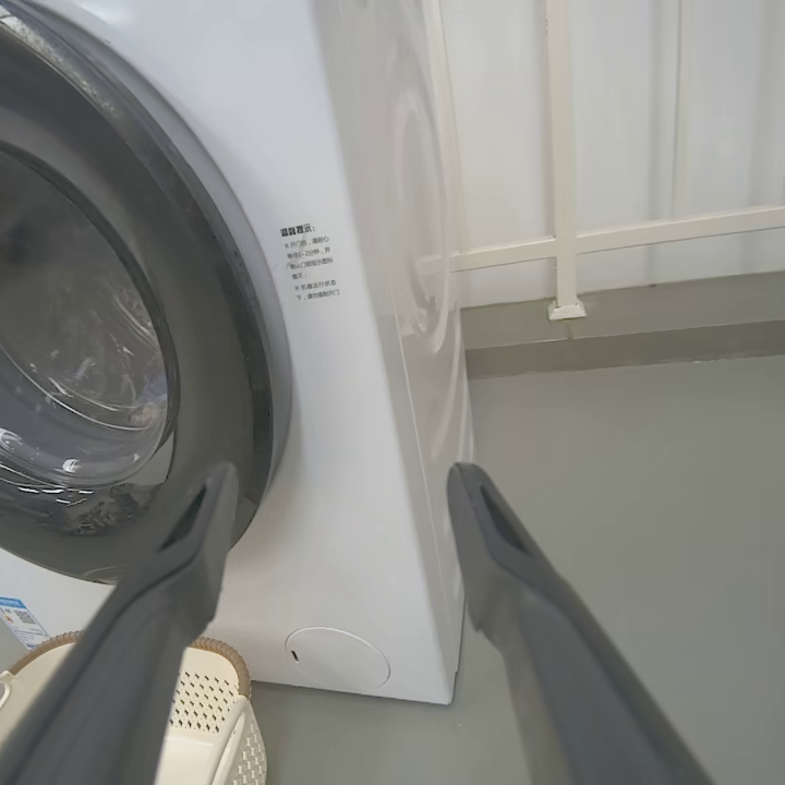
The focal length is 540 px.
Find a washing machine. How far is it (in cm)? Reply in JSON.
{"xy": [81, 205], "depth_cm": 31.9}
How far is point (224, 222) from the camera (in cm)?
28.9
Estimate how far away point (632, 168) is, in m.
0.938
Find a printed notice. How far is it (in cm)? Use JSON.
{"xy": [304, 241], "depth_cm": 30.8}
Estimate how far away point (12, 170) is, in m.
0.365
